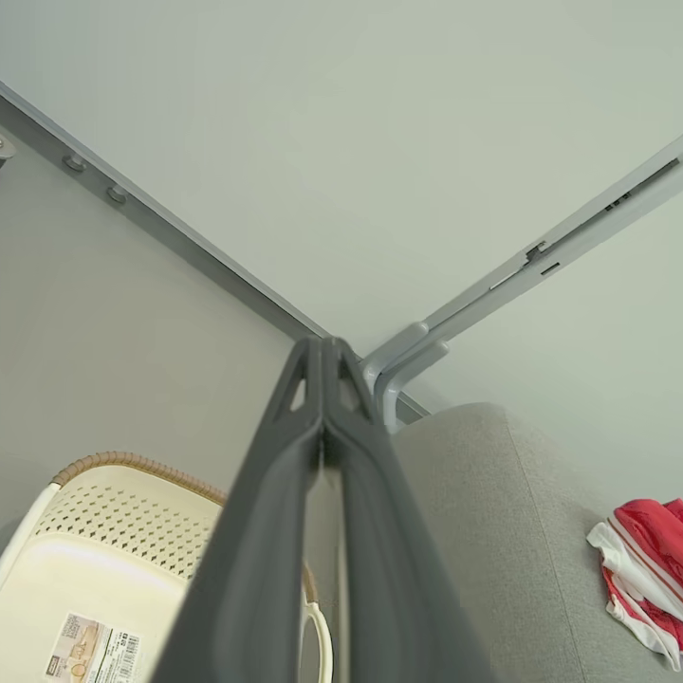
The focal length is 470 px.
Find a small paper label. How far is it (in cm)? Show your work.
Pixel: (95, 653)
Endpoints: (54, 646), (139, 656)
Size in the image = sqrt((139 - 54)^2 + (656 - 646)^2) = 86 px
Actual size ≈ 8.4 cm
Distance = focal length * actual size / size in the image = 470 * 8.4 / 86 = 45.9 cm
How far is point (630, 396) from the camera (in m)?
1.01
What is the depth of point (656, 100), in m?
0.66
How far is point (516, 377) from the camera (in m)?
1.00
